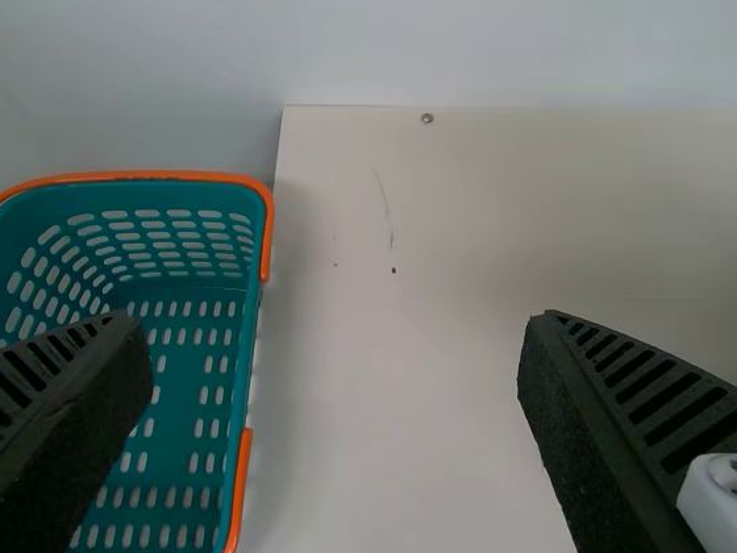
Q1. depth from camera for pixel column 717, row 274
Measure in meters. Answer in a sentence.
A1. Pixel column 717, row 274 appears at a camera distance of 0.503 m.

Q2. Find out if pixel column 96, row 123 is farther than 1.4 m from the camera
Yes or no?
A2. No

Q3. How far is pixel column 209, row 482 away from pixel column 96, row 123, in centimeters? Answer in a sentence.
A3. The segment joining pixel column 209, row 482 and pixel column 96, row 123 has a length of 44.7 cm.

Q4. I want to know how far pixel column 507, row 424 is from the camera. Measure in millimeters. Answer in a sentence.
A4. Pixel column 507, row 424 is at a depth of 432 mm.

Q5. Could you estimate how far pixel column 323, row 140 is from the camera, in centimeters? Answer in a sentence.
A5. Pixel column 323, row 140 lies at roughly 58.0 cm from the camera.

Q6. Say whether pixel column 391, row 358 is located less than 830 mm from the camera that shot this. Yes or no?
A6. Yes

